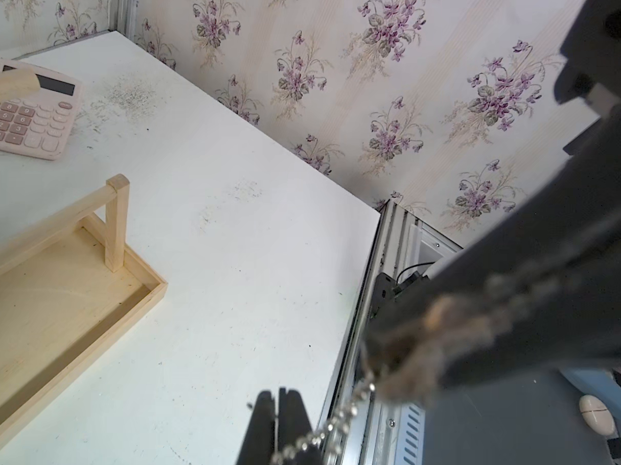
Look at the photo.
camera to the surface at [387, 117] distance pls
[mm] 711 mm
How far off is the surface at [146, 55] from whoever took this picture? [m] 0.706 m
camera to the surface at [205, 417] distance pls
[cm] 39.1 cm
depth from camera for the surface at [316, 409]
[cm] 46.0 cm
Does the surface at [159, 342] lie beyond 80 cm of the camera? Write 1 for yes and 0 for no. 0
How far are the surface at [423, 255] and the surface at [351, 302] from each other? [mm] 239 mm
